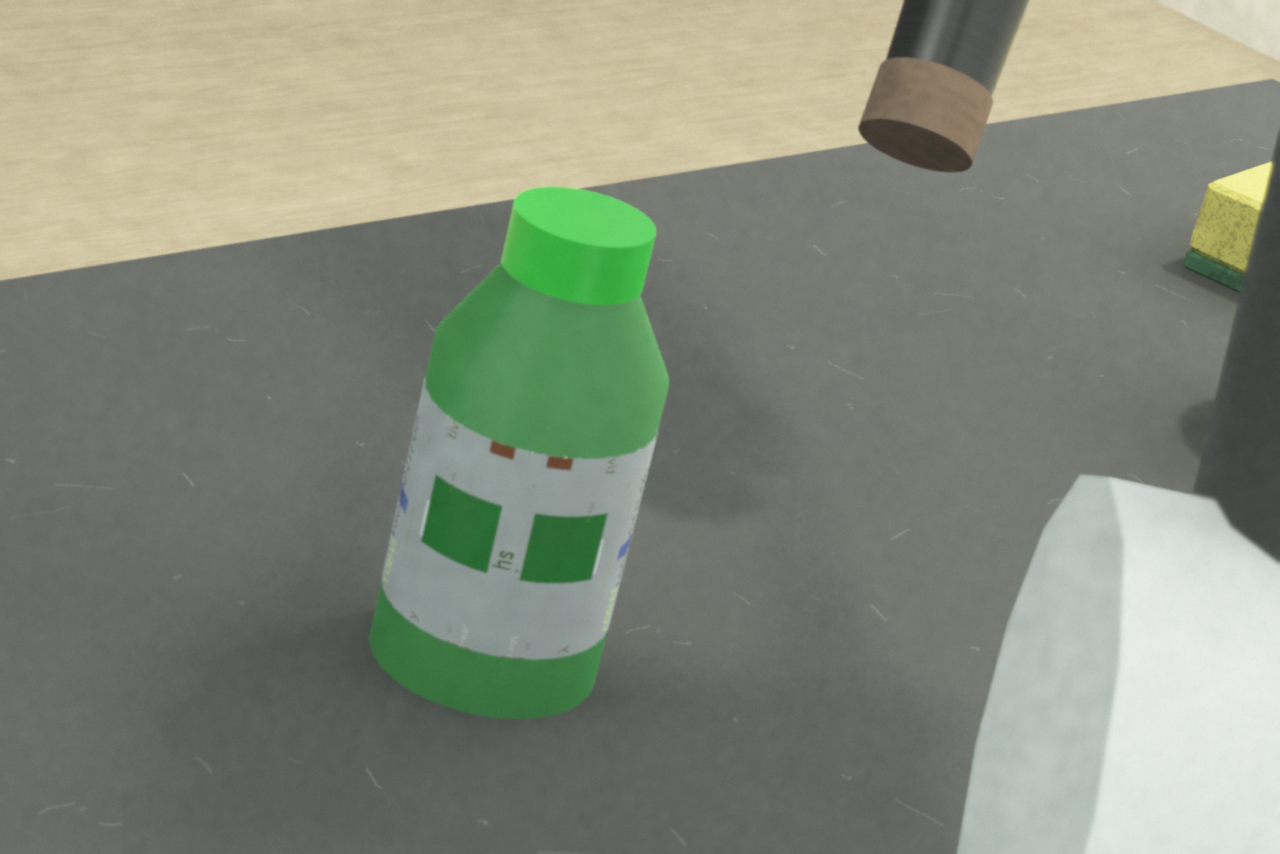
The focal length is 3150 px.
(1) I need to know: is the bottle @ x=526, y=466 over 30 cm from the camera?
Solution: yes
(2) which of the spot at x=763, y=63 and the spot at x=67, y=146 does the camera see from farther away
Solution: the spot at x=763, y=63
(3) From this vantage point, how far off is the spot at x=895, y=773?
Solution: about 68.9 cm
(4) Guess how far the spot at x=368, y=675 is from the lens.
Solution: about 67.7 cm
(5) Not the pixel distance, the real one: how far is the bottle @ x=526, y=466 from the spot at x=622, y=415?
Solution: about 2.2 cm
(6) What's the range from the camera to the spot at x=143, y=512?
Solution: about 72.0 cm
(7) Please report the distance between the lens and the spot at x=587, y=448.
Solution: about 64.7 cm
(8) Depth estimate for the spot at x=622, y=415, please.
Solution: about 64.8 cm
